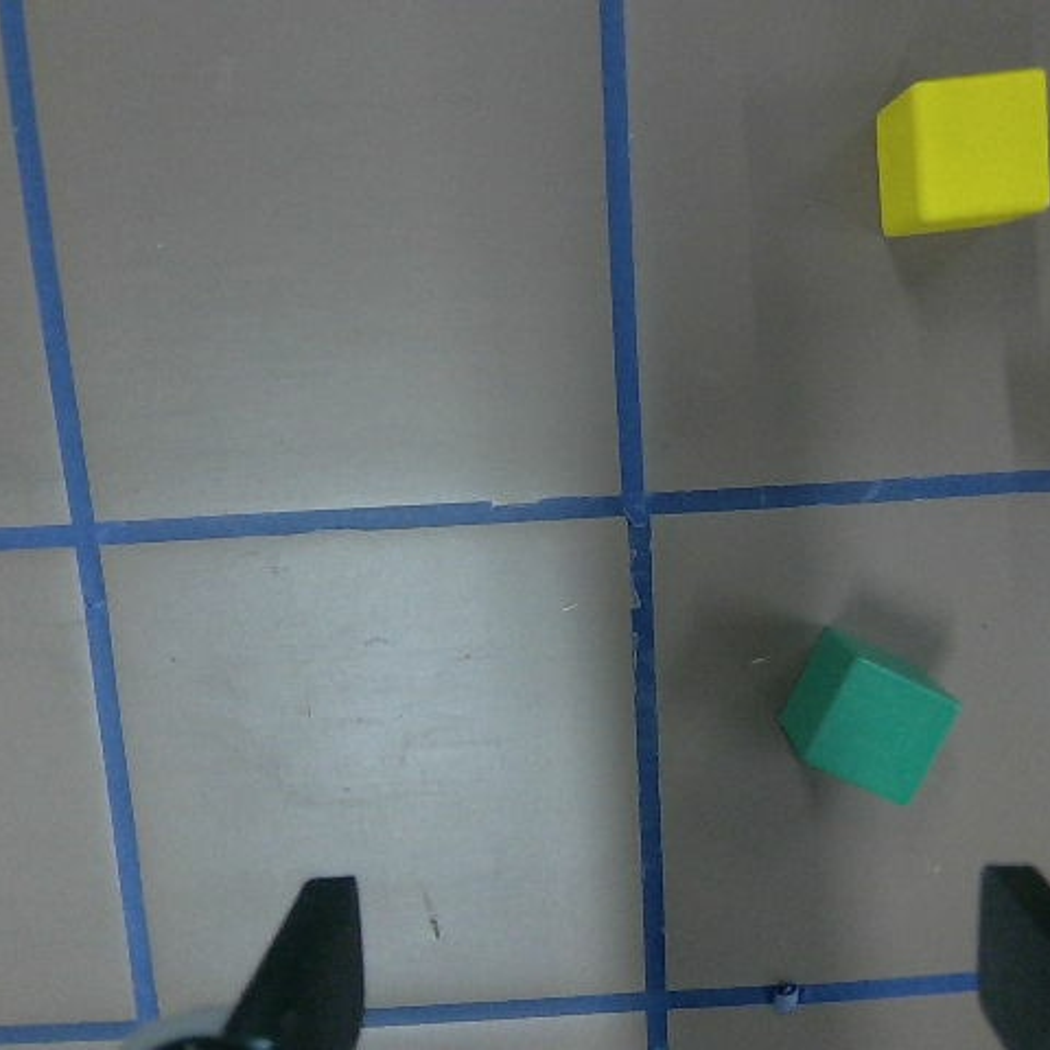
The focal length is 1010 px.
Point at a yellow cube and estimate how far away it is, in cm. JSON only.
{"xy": [963, 141], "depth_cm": 37.4}
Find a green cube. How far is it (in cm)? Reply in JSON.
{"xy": [867, 720], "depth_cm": 41.0}
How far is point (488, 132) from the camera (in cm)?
41.6
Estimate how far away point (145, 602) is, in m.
0.45
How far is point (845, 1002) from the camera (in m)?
0.49
